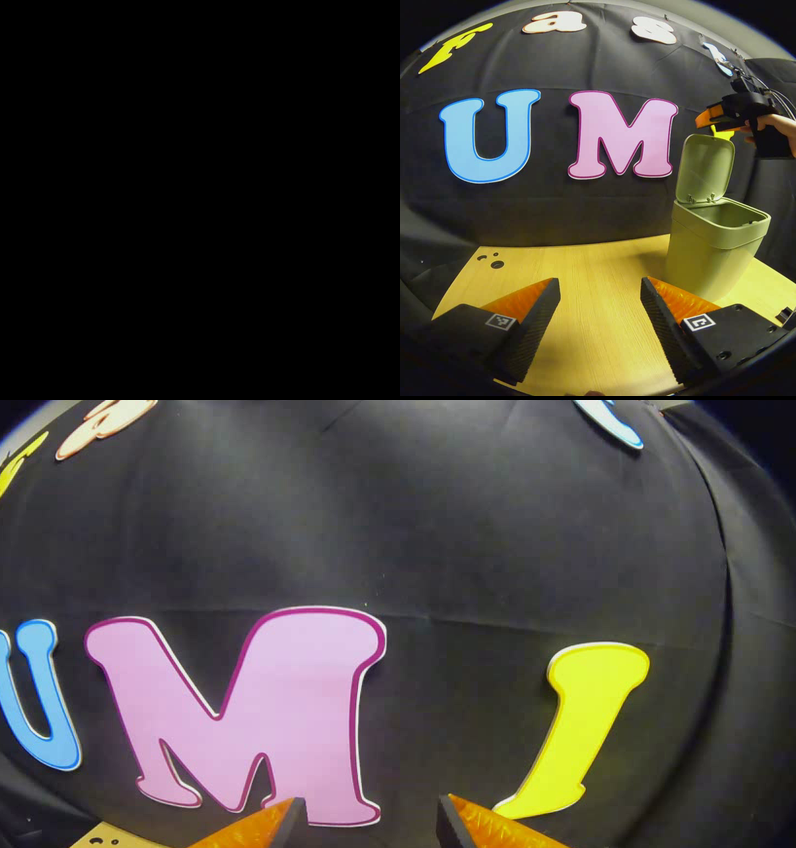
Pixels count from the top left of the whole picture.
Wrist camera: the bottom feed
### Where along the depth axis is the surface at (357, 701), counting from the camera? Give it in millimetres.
around 270 millimetres

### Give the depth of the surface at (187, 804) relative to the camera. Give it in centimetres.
around 27.9 centimetres

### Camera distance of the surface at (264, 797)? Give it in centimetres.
around 28.4 centimetres

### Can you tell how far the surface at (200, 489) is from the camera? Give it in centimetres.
around 22.8 centimetres

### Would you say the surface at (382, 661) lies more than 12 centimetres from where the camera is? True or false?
true

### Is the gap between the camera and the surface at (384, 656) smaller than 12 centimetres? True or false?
false

